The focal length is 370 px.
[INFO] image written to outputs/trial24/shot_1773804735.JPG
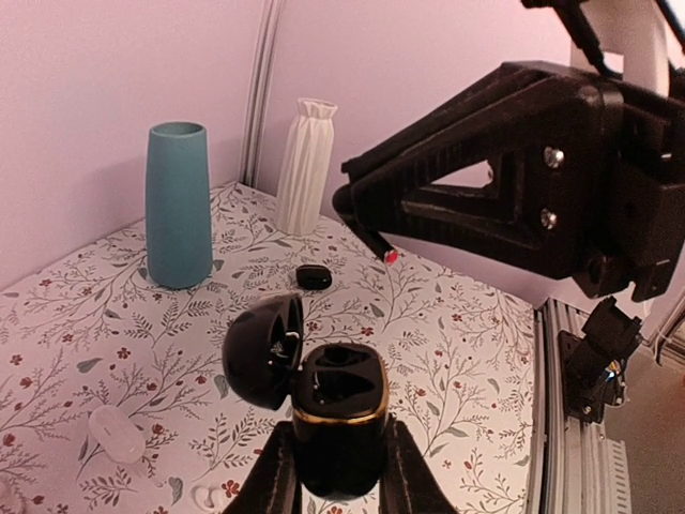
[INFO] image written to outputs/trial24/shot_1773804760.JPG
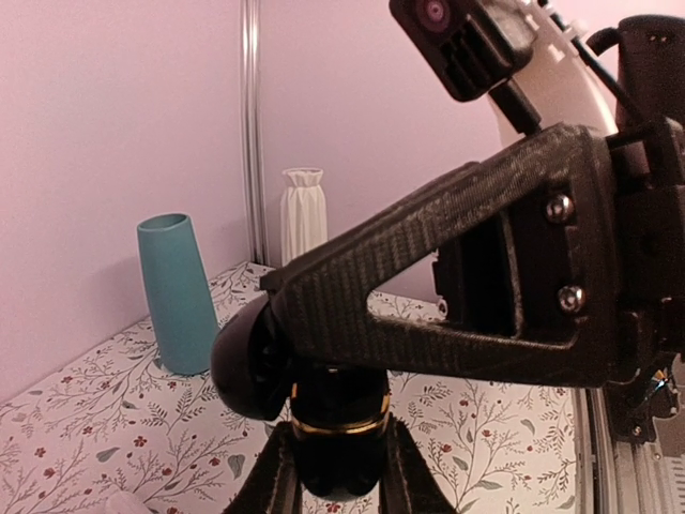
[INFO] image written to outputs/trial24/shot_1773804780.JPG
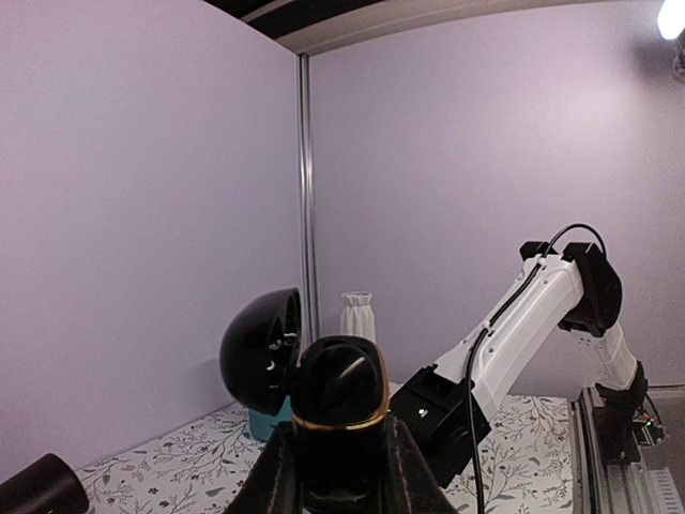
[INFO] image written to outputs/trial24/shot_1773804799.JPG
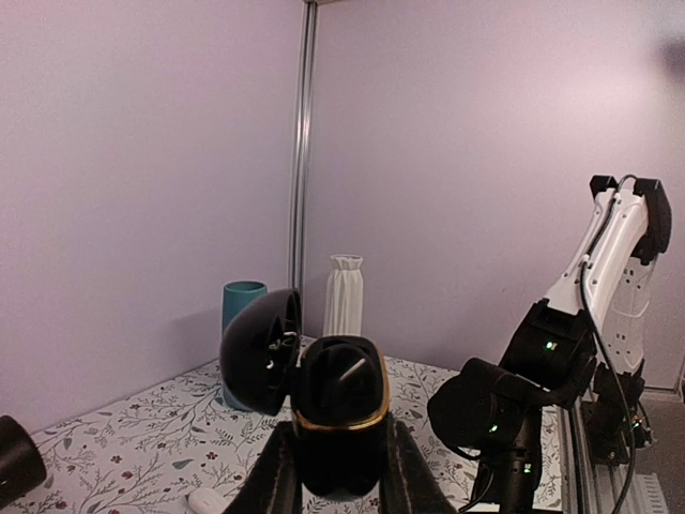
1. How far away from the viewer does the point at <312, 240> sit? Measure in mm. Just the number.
973
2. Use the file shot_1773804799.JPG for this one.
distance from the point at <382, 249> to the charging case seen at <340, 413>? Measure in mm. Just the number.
816
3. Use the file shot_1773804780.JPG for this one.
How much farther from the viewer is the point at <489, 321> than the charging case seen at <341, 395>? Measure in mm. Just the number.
247
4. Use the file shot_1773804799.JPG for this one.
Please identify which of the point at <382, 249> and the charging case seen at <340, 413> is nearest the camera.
charging case seen at <340, 413>
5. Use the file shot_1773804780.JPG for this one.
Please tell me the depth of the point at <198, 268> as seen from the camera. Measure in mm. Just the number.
715
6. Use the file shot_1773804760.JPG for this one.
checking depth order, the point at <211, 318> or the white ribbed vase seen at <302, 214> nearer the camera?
point at <211, 318>
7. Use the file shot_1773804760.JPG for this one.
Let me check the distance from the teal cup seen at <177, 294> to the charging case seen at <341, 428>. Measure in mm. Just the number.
413
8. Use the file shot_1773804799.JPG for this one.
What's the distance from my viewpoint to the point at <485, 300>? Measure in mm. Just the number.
771
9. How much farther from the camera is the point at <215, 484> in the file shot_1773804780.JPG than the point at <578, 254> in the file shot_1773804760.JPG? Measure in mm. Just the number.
396
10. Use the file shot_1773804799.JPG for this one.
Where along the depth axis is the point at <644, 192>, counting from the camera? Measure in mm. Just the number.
303
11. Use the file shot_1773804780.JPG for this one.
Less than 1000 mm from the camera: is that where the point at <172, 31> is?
Yes
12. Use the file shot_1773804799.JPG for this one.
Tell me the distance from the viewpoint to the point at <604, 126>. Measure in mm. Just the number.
603
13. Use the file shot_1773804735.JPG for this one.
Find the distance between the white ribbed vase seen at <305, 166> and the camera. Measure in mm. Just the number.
595
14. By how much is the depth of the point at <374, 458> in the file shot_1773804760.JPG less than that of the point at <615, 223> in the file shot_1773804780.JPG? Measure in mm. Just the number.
568
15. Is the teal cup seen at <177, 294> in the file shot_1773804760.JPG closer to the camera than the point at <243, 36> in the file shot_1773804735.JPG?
Yes
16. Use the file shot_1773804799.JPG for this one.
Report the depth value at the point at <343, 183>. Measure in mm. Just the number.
908
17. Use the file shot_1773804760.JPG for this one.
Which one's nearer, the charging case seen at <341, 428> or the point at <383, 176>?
charging case seen at <341, 428>
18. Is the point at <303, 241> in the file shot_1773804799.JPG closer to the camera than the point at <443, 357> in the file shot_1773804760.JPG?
No
